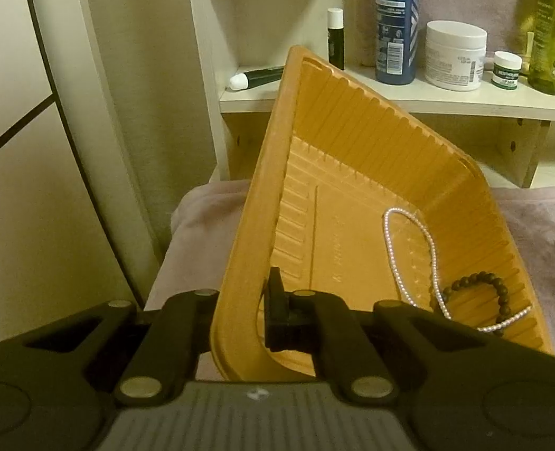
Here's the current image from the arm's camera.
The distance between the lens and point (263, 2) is 36.3 centimeters.
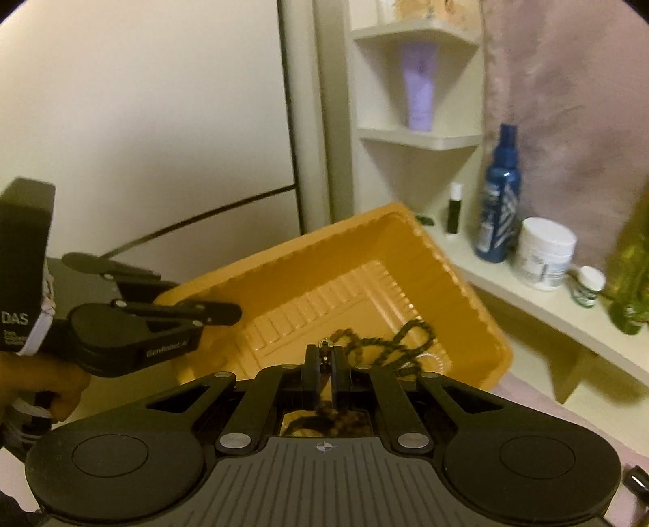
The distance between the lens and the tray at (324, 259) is 28.8 centimeters.
